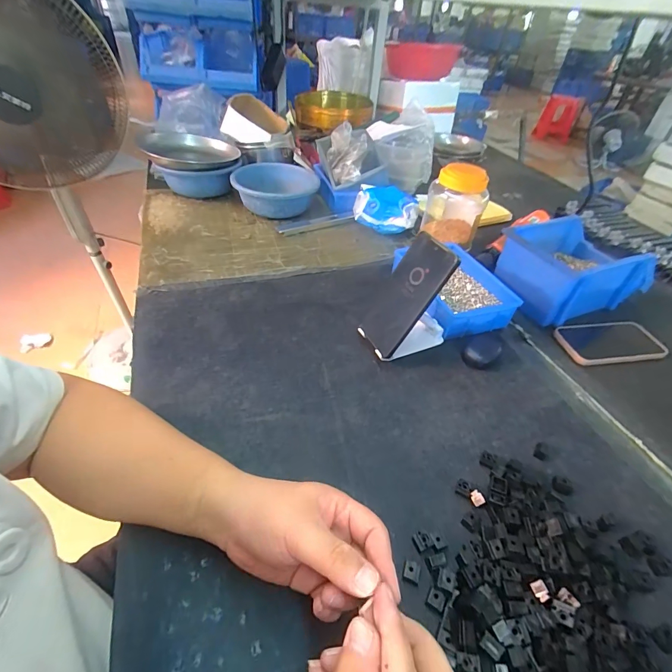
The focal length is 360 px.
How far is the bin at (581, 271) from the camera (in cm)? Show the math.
Opposite edges: (504, 284), (654, 256)
True size across the line of sight ≈ 27.5 cm
Size in pixels = √((654 − 504)² + (284 − 256)²) = 153 px
Depth = focal length × true size ÷ size in pixels = 360 × 27.5 ÷ 153 = 64.7 cm
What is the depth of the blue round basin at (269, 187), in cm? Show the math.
Opposite edges: (230, 184), (319, 184)
True size across the line of sight ≈ 20.9 cm
Size in pixels = 319 − 230 = 89 px
Depth = focal length × true size ÷ size in pixels = 360 × 20.9 ÷ 89 = 84.5 cm
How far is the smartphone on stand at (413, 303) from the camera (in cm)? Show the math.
Opposite edges: (444, 244), (371, 346)
True size across the line of sight ≈ 17.3 cm
Size in pixels = √((444 − 371)² + (346 − 244)²) = 125 px
Depth = focal length × true size ÷ size in pixels = 360 × 17.3 ÷ 125 = 49.8 cm
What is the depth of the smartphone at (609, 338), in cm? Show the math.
Opposite edges: (560, 347), (660, 341)
True size across the line of sight ≈ 15.9 cm
Size in pixels = √((660 − 560)² + (347 − 341)²) = 100 px
Depth = focal length × true size ÷ size in pixels = 360 × 15.9 ÷ 100 = 57.2 cm
